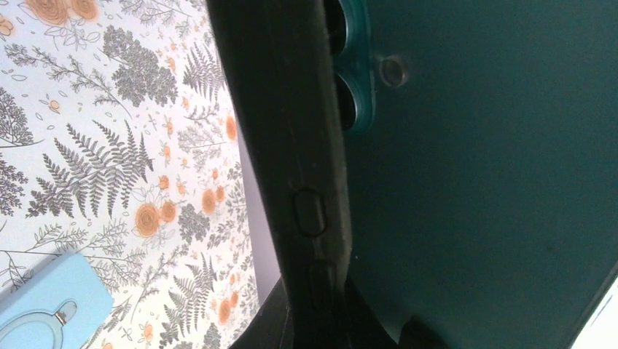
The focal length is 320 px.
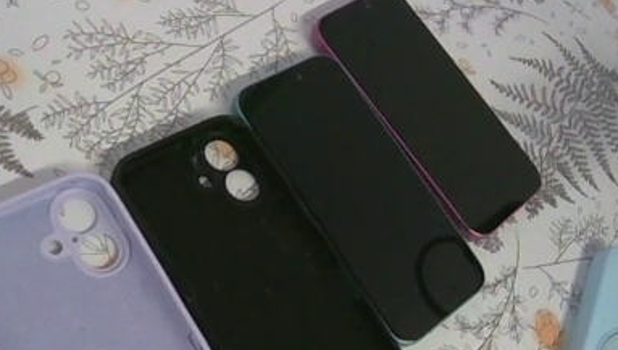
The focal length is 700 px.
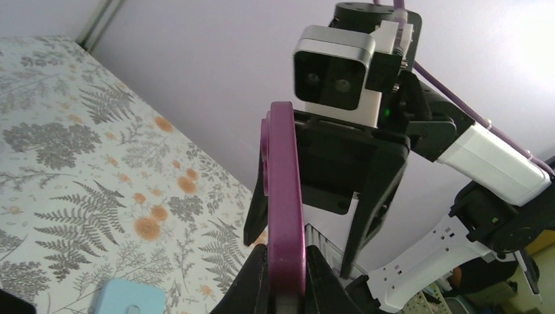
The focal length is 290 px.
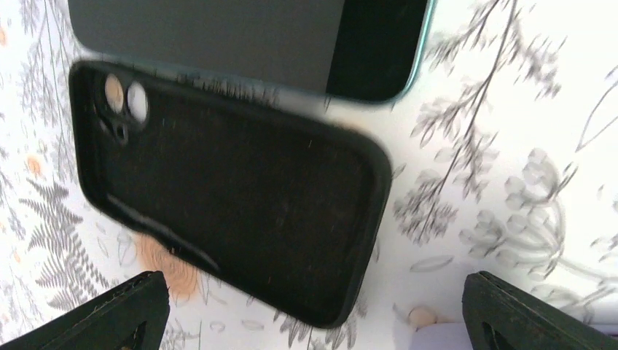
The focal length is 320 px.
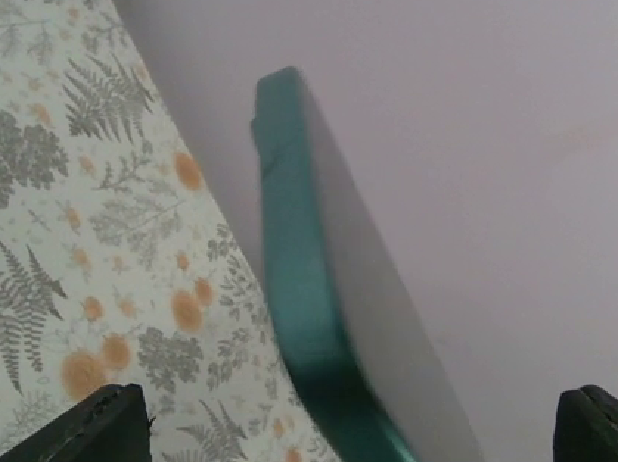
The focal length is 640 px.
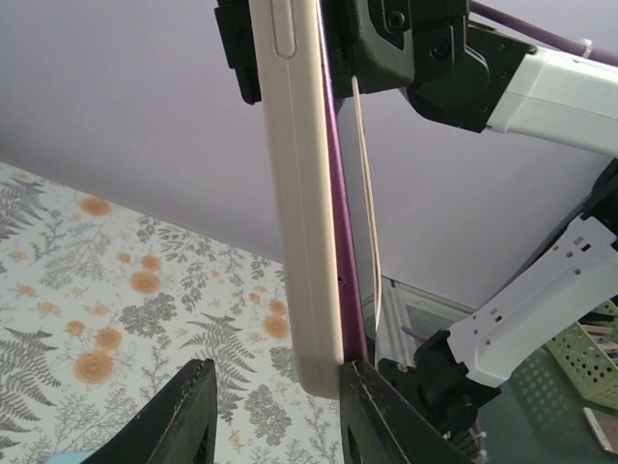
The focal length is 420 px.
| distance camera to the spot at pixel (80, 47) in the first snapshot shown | 12 in |
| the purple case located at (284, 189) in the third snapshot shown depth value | 3 in |
